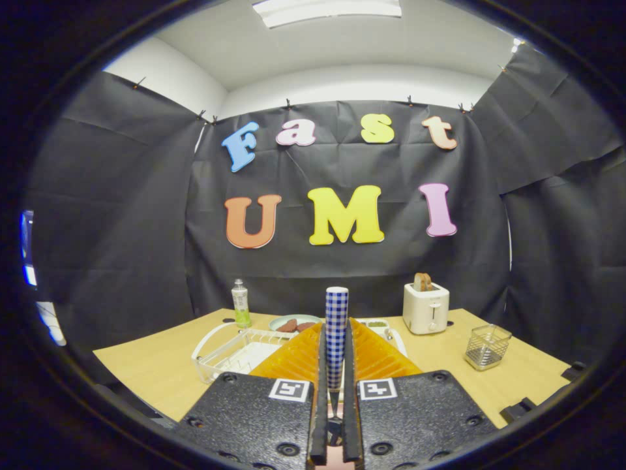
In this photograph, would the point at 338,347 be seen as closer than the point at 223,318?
Yes

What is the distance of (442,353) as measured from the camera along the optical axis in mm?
390

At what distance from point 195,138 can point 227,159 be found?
351 millimetres

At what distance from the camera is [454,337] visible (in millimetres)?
456

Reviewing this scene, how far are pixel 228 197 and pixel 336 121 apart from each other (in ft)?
2.596

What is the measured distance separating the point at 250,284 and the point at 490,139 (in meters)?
1.683

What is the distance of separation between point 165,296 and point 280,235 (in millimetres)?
713

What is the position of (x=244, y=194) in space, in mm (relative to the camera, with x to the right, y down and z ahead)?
(-372, -246, 1070)

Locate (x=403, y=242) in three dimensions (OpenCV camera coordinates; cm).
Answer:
(42.1, 3.9, 91.5)

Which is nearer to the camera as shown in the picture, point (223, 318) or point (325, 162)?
point (223, 318)

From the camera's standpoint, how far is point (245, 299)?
2.337ft

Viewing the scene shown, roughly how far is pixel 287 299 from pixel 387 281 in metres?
0.479

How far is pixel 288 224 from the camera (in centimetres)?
101.4

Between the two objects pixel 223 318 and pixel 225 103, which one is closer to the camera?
pixel 223 318

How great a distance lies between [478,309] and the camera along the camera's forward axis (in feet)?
2.559

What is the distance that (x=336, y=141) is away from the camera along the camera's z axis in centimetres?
103.5

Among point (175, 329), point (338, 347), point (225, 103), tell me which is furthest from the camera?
point (225, 103)

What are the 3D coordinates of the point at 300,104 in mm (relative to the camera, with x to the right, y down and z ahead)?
(-113, -975, 1111)

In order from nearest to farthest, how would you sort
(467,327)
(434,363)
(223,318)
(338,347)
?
(338,347)
(434,363)
(467,327)
(223,318)

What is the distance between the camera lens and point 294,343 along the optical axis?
10.4cm

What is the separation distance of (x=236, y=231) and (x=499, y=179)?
1500 millimetres

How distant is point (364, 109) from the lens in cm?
104.2

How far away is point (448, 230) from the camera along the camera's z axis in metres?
0.880
